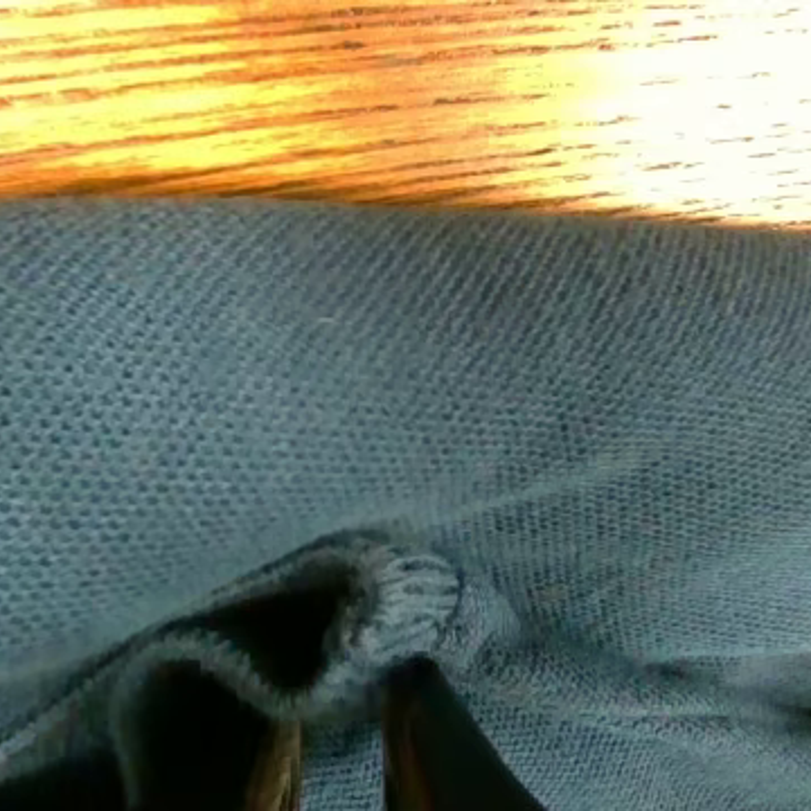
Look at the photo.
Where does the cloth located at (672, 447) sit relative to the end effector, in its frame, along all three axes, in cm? 4.0 centimeters to the right, 3.0 centimeters up and 0.6 centimeters forward, gripper frame.
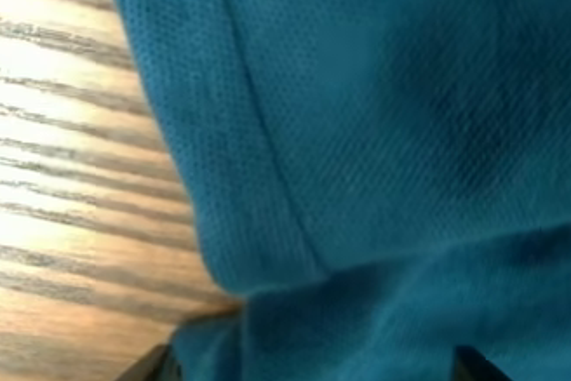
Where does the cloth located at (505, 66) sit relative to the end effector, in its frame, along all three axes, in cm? 2.9 centimeters to the right, 4.9 centimeters up and 1.2 centimeters forward, gripper frame.
